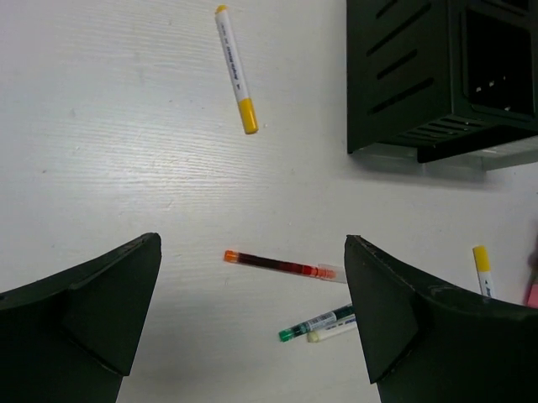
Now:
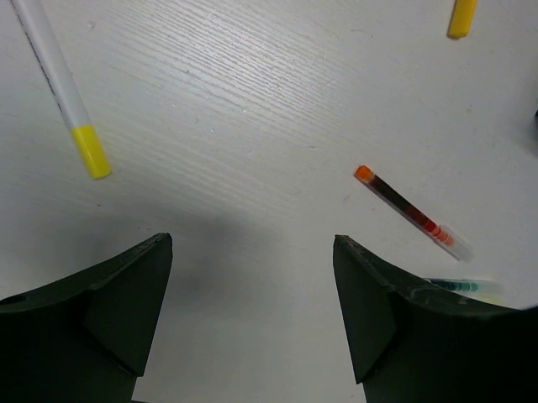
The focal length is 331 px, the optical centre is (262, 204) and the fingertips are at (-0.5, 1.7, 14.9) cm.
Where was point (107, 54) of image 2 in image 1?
out of view
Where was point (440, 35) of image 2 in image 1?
[240, 135]
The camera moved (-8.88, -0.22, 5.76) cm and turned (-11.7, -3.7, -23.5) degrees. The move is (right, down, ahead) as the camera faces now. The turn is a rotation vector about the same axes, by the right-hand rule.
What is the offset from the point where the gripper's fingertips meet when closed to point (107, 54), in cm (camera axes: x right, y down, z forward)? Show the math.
In image 1: out of view, so can't triangulate
Estimated depth ≈ 18.7 cm
Right of the camera ≈ -8.9 cm
Down from the camera ≈ -8.6 cm
From the fingertips = (right, down, depth) − fingertips = (-8.9, -8.6, 18.7) − (-0.5, 1.7, 14.9) = (-8.4, -10.3, 3.8) cm
Would closing now pinch that exact spot? no
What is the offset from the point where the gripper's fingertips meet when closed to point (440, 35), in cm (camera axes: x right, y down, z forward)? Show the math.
In image 1: (240, 135)
Lens distortion: small
Corrected for the turn = (240, 135) rotated by (11.7, 3.7, 23.5) degrees = (306, 63)
Disparity in x = 306 − 440 = -134 px
Pixels from centre = 306 − 262 = 44 px
Depth = (focal length × move right − pixels from centre × move ahead) ÷ disparity = (331 × (-8.88) − 44 × 5.76) ÷ (-134) = (-2939.28 − 253.44) ÷ (-134) = -3192.72 ÷ (-134) = 23.8 cm
Right of the camera ≈ 12.9 cm
Down from the camera ≈ -12.3 cm
From the fingertips = (right, down, depth) − fingertips = (12.9, -12.3, 23.8) − (-0.5, 1.7, 14.9) = (13.4, -14.0, 8.9) cm
Would closing now pinch that exact spot? no
